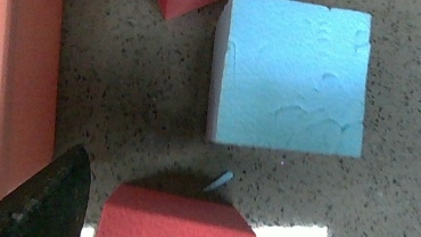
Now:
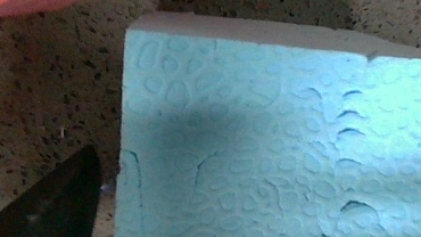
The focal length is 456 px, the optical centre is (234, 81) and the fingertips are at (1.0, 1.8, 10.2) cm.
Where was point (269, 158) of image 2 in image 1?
[290, 49]
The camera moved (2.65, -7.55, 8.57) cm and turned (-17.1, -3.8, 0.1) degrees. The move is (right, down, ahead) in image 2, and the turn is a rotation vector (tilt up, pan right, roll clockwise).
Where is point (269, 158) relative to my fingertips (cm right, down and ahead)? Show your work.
Match in image 1: (290, 49)
Lens distortion: small
Without the rotation = (290, 49) rotated by (17.1, 3.8, -0.1) degrees = (326, -96)
Shift in y = -96 - 158 = -254 px
Pixels from centre = -96 - 81 = -177 px
Depth = (focal length × move down - pixels from centre × move ahead) / shift = (456 × (-7.55) - (-177) × 8.57) / (-254) = (-3442.8 - (-1516.89)) / (-254) = -1925.91 / (-254) = 7.6 cm
Right of the camera = (x - centre x) × depth / focal length = (269 - 234) × 7.6 / 456 = 0.6 cm
Down from the camera = (y - centre y) × depth / focal length = (158 - 81) × 7.6 / 456 = 1.3 cm
Offset = (right, down, depth) - fingertips = (0.6, 1.3, 7.6) - (1.0, 1.8, 10.2) = (-0.4, -0.5, -2.6) cm
Between the fingers? maybe
